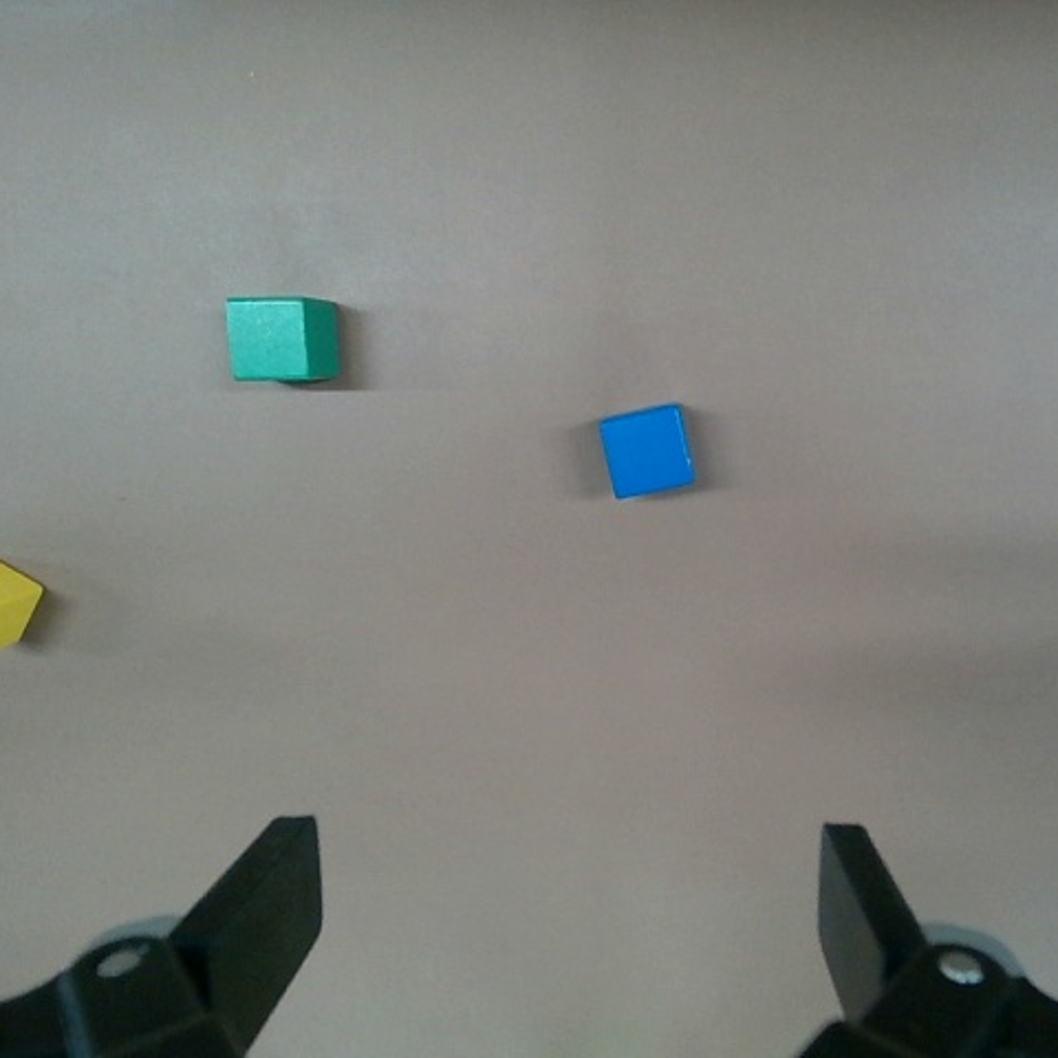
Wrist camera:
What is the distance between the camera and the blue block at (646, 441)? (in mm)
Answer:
516 mm, roughly.
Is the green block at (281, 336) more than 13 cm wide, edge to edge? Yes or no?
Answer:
No
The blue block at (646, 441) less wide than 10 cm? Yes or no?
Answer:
Yes
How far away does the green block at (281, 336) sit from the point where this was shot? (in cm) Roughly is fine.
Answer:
Maybe 51 cm.
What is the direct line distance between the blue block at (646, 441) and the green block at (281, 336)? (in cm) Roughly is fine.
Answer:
I get 23 cm.
